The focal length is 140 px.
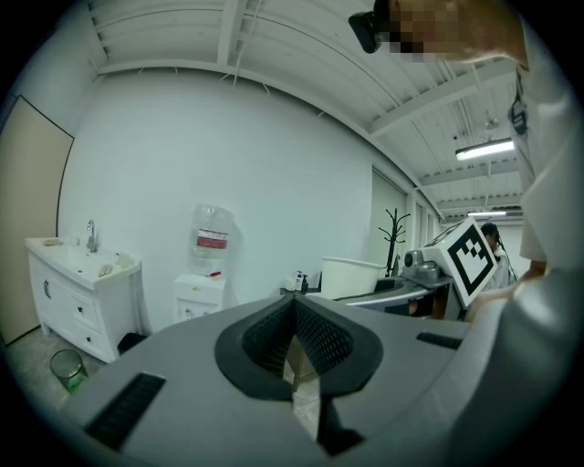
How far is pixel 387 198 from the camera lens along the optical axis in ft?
6.609

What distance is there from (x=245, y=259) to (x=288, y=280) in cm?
39.5

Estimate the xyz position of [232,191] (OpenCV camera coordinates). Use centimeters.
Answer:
(-46.9, -31.8, 99.7)

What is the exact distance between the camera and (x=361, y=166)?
5.169 ft

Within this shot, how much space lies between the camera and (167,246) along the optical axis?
80.5 cm

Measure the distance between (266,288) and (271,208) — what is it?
2.210 feet

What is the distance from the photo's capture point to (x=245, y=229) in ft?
3.396

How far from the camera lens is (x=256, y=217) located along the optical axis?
42.17 inches

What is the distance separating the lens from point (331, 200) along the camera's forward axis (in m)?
1.360

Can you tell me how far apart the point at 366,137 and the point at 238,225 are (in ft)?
6.147

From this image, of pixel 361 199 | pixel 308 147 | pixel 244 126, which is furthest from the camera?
pixel 361 199

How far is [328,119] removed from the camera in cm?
137.8

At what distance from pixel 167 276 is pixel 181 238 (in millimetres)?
317

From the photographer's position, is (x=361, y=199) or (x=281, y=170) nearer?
(x=281, y=170)

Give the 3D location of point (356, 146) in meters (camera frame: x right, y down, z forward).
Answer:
(0.837, -1.129, 1.550)

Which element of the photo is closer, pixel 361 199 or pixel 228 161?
pixel 228 161

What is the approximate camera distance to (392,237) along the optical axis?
135.3cm

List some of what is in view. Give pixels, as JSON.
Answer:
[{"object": "white water dispenser", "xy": [205, 280]}]
